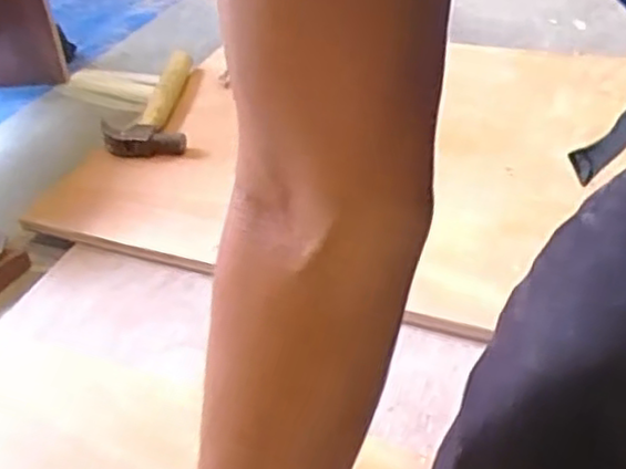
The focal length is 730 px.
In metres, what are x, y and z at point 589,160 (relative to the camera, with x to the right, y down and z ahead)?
(0.175, -0.047, 0.477)

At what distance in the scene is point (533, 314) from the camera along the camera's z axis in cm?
37.3

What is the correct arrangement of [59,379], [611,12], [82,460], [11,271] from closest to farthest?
[82,460]
[59,379]
[11,271]
[611,12]

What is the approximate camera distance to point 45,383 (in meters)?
0.640

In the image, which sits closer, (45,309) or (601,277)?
(601,277)

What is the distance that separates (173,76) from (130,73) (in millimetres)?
266

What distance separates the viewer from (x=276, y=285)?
0.291 m

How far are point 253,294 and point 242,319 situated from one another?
0.040ft

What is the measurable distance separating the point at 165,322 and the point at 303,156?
1.640 feet

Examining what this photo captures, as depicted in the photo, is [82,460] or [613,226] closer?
[613,226]

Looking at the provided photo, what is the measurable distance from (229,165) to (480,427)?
61.7 cm

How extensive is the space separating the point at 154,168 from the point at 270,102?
27.23 inches

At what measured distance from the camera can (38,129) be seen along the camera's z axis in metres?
1.144

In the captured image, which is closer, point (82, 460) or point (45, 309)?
point (82, 460)

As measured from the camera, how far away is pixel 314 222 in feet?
0.906

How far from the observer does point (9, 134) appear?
3.679 ft

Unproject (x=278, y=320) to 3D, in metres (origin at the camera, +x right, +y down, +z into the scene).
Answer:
(-0.014, 0.034, 0.293)

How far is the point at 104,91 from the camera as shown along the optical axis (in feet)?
4.154

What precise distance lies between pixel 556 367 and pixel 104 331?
0.484m

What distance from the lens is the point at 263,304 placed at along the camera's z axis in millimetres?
296

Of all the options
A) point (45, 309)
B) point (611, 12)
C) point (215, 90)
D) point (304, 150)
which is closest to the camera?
point (304, 150)

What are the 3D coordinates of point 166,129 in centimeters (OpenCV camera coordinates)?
(-20.1, -14.3, 99.0)

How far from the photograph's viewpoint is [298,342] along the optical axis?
0.962 feet
